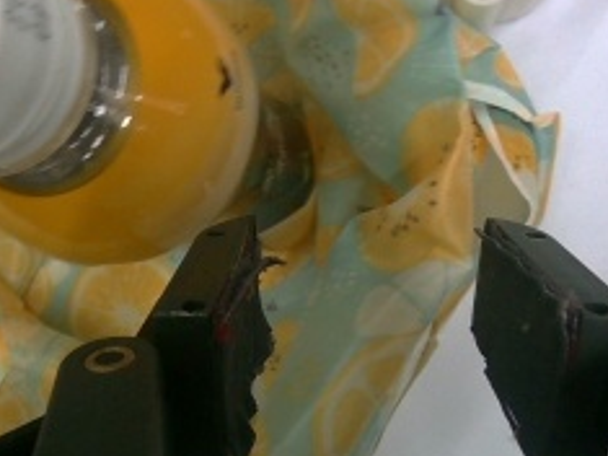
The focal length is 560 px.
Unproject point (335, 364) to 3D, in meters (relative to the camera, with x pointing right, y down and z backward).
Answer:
(0.007, 0.030, -0.121)

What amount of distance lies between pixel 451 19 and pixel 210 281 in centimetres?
8.8

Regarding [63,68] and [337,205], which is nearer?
[63,68]

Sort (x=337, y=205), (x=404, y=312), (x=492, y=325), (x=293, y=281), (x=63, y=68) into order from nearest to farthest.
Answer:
(x=63, y=68) → (x=492, y=325) → (x=404, y=312) → (x=337, y=205) → (x=293, y=281)

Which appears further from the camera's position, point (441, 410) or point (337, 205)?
point (441, 410)

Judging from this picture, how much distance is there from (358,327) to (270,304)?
99mm

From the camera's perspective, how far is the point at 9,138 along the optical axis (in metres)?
0.074

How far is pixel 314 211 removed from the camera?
19.4 centimetres

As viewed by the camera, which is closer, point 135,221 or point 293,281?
point 135,221

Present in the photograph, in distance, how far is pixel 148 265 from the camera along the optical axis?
233 millimetres

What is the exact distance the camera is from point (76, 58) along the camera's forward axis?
78 millimetres

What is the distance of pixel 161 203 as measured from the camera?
0.099m

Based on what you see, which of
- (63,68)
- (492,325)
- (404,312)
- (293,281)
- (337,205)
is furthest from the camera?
(293,281)

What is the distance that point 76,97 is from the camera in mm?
80

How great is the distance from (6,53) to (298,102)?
4.91 inches

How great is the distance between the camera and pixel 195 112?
0.096 m

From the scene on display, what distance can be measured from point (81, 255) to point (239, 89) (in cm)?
4.3

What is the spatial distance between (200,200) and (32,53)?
0.037m

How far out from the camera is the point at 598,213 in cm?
20.8

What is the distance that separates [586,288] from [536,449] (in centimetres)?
2.4

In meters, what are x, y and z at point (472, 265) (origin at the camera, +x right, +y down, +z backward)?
(0.038, 0.009, -0.127)

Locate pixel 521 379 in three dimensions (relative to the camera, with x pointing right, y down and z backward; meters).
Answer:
(0.034, 0.023, -0.085)

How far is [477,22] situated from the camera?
0.193 metres
